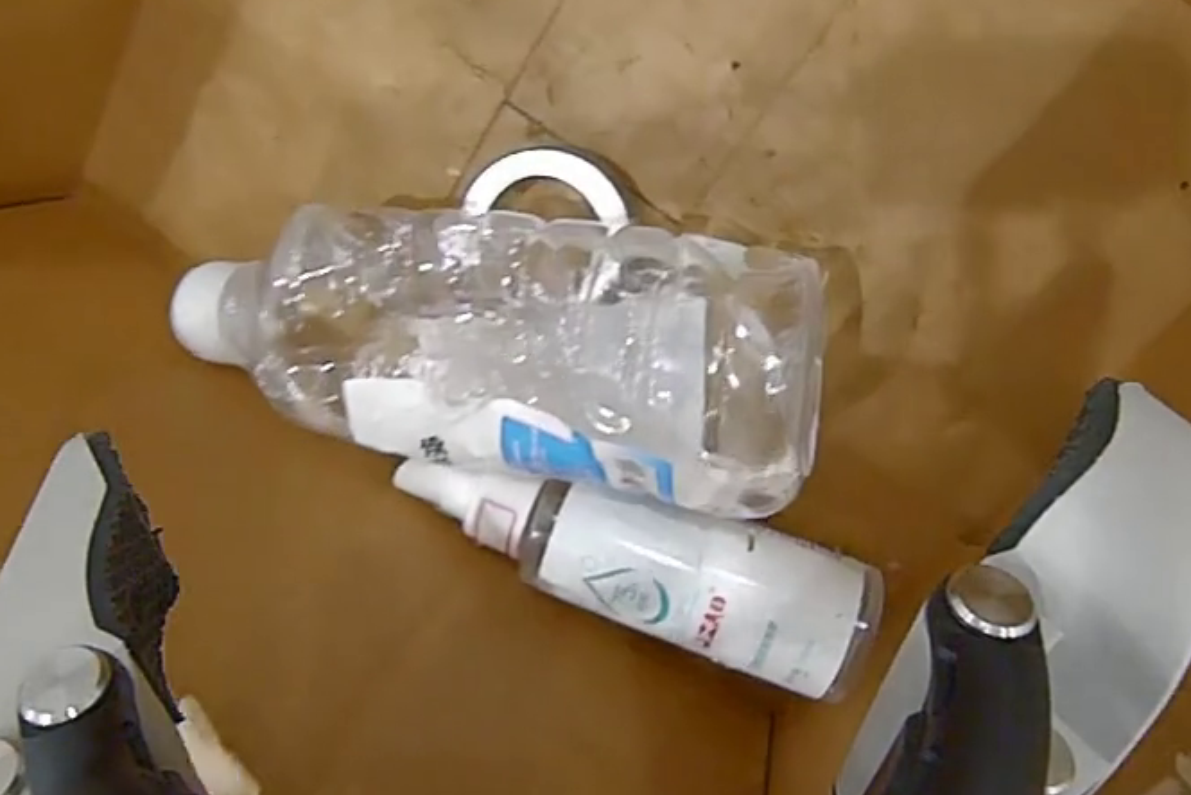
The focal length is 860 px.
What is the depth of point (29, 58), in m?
0.237
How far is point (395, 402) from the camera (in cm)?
21.9
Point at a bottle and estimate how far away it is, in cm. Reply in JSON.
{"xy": [402, 313], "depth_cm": 21.4}
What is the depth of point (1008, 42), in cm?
20.6
